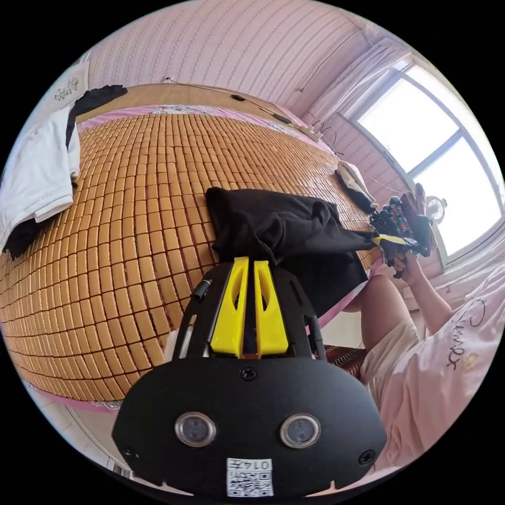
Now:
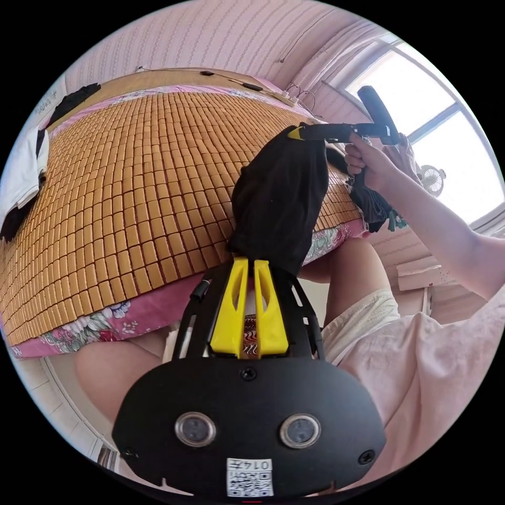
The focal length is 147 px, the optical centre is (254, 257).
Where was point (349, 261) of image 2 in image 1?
[378, 297]
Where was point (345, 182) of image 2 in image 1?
[369, 223]
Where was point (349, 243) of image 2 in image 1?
[376, 281]
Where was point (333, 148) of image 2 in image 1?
[360, 192]
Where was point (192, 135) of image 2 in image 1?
[262, 178]
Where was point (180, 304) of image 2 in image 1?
hidden
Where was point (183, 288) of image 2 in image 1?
hidden
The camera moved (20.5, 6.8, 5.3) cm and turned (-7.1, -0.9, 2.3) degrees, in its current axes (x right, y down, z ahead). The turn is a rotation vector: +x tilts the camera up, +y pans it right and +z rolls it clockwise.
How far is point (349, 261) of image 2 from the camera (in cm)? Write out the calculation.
Same point in image 1: (378, 297)
Lens distortion: too large to triangulate
Depth ≈ 39.8 cm
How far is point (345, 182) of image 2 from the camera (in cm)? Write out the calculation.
Same point in image 1: (369, 223)
Lens distortion: too large to triangulate
Depth ≈ 57.4 cm
